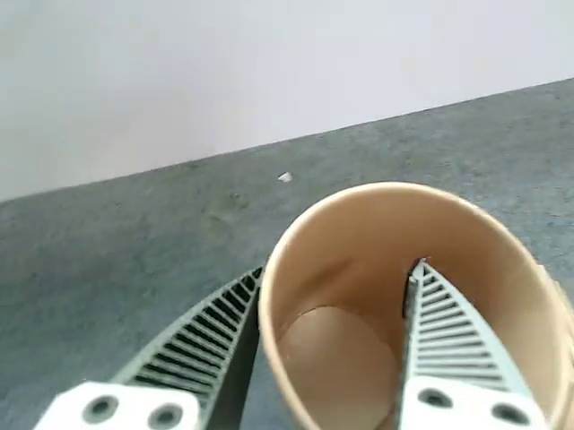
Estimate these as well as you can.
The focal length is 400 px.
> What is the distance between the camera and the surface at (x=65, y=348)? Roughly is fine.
33 cm.
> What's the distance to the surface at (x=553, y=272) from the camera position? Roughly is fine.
35 cm.
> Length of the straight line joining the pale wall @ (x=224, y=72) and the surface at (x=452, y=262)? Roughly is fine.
30 cm.
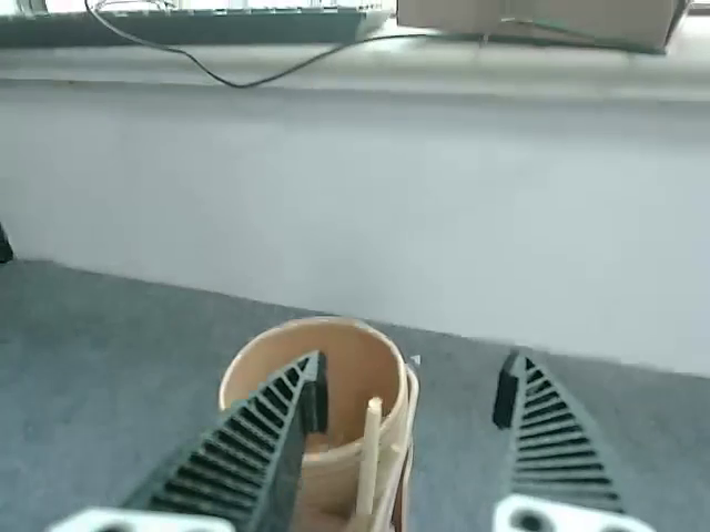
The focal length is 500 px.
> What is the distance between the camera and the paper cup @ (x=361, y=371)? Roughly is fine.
24 cm.
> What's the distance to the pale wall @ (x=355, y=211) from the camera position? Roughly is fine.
49 cm.
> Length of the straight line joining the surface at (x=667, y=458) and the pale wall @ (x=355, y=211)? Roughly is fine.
33 cm.
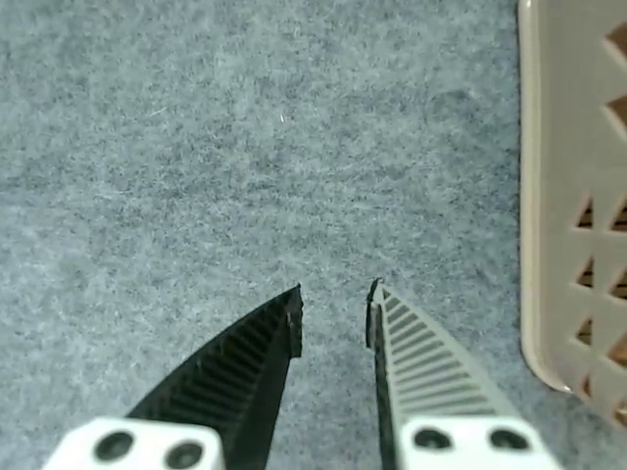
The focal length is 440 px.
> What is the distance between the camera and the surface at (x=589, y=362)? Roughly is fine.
12 cm.
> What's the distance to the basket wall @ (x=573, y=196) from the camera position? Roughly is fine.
13 cm.
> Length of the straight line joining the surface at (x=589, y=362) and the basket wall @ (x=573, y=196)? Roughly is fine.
5 cm.
